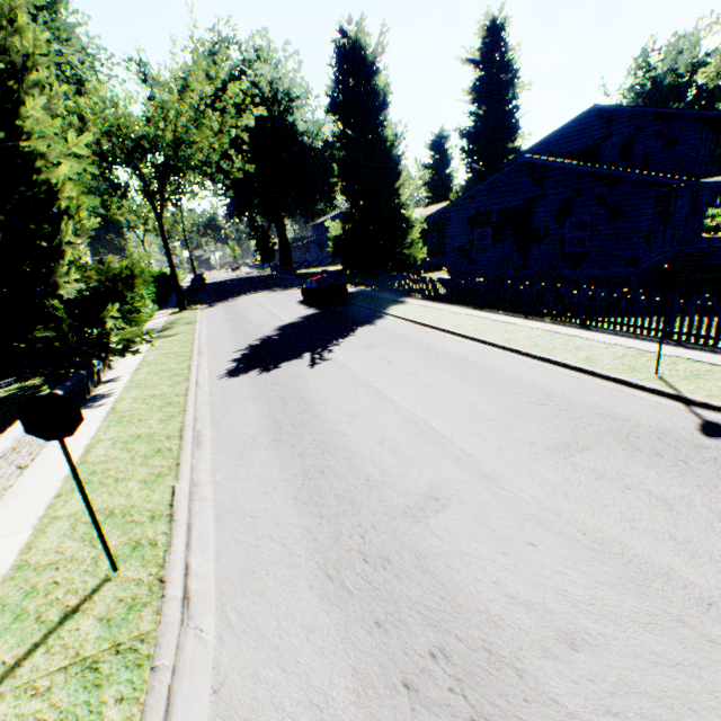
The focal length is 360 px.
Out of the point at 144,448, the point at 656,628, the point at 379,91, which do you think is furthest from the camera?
the point at 379,91

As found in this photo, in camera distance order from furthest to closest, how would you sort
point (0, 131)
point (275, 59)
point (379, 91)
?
point (275, 59) > point (379, 91) > point (0, 131)

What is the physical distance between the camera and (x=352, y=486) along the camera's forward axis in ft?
18.2

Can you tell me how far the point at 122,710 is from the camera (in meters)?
2.98

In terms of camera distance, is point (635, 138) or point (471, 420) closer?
point (471, 420)

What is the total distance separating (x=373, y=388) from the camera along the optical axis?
9156mm

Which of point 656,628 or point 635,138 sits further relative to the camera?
point 635,138

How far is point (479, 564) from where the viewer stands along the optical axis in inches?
157

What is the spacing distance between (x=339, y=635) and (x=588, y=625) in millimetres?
2288

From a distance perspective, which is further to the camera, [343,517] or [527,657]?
[343,517]

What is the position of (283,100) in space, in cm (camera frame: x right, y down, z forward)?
(-1011, -3403, 4725)

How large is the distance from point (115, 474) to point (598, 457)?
26.6ft

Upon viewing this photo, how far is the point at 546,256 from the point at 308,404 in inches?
649

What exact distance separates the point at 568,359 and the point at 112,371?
49.2 feet

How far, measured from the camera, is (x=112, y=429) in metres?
8.30

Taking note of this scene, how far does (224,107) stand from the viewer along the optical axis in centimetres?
4556

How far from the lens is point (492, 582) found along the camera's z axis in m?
3.78

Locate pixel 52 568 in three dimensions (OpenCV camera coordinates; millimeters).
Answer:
(-3873, 2613, 4531)

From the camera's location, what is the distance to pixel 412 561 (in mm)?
4145

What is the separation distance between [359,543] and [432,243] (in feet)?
174

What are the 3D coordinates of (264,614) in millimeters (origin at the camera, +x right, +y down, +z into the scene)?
(-1003, 2645, 3754)

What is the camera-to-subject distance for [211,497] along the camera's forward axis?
225 inches

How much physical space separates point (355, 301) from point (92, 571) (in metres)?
19.3
